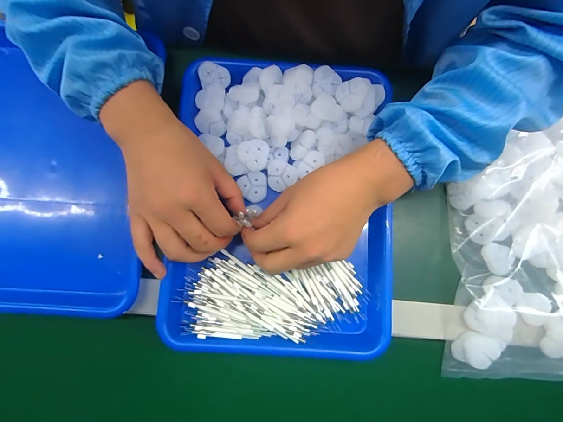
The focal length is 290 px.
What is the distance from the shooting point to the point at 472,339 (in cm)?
32.8

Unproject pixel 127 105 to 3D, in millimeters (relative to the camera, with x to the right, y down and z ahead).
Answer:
(-138, -94, 264)

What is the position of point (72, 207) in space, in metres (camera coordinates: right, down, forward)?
(-0.250, -0.004, 0.350)

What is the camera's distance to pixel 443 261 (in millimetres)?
341

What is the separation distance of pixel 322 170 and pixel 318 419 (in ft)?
2.292

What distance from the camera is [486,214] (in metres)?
0.343

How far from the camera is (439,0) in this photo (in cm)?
24.2

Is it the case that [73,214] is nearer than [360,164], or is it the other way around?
[360,164]

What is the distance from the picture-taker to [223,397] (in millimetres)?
731

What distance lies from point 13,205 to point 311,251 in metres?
0.354

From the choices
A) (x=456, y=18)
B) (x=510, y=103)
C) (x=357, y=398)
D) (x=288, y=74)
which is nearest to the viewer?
(x=510, y=103)

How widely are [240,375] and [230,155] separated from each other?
2.158 ft

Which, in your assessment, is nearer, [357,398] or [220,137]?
[220,137]

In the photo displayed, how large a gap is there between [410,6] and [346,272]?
26.6cm

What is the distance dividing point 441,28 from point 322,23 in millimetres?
113

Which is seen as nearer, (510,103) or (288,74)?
(510,103)

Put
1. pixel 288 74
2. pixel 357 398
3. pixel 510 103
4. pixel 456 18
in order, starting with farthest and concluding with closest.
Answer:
1. pixel 357 398
2. pixel 288 74
3. pixel 456 18
4. pixel 510 103

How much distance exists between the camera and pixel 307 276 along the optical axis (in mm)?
334

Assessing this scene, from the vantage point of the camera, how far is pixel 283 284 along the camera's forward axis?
335 millimetres

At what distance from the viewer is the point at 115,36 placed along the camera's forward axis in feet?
0.854

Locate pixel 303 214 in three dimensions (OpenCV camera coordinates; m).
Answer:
(0.019, 0.003, 0.262)

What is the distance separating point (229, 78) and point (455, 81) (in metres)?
0.243

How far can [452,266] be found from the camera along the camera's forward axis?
0.333m
